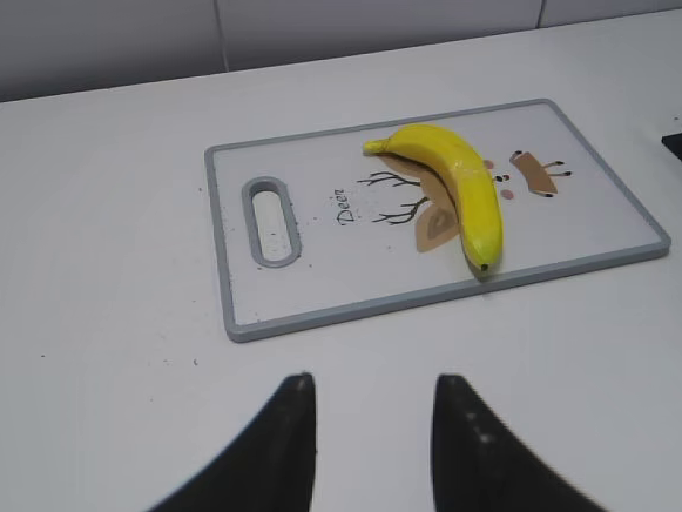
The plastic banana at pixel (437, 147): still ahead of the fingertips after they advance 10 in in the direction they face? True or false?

true

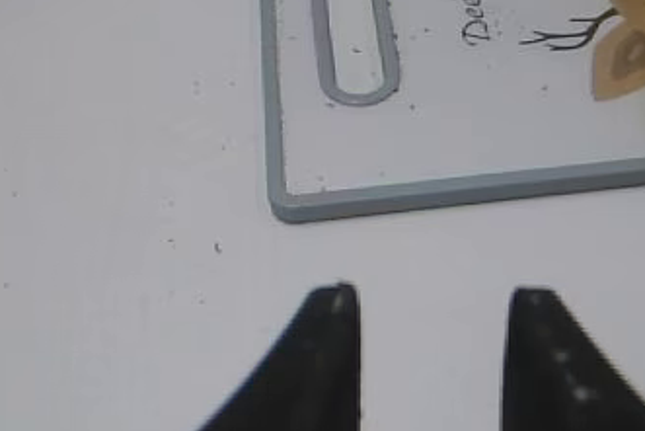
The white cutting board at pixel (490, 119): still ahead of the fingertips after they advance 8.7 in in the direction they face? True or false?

true

